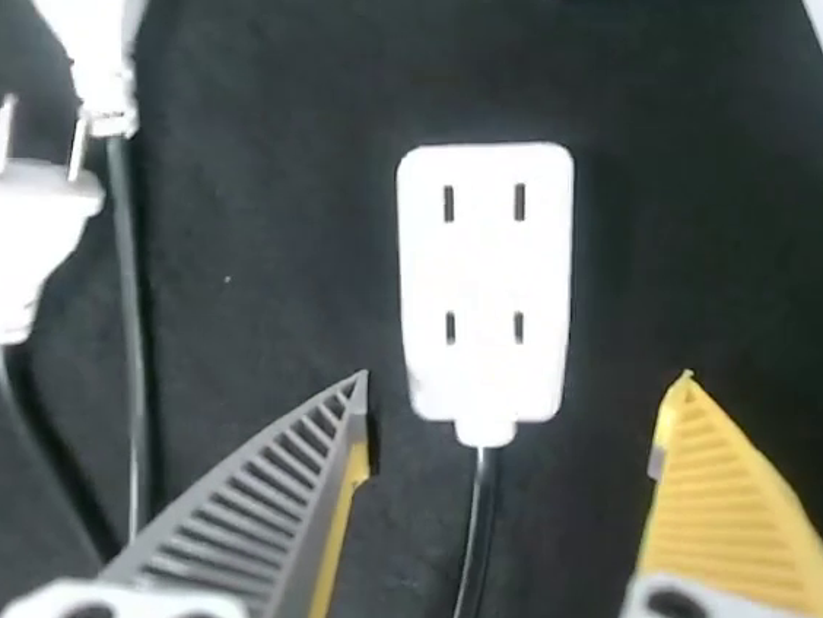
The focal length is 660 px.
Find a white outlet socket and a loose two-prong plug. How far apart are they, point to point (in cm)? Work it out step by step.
White outlet socket: at (483, 284), depth ≈ 11.6 cm
Loose two-prong plug: at (16, 233), depth ≈ 13.1 cm
Difference in the image plane ≈ 9.0 cm
Depth difference = 13.1 − 11.6 = 1.5 cm
Straight-line distance = √(difference in the image plane² + depth difference²) = √(9.0² + 1.5²) = 9.1 cm
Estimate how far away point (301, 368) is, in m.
0.14
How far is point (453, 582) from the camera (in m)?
0.15
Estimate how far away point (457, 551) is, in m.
0.15
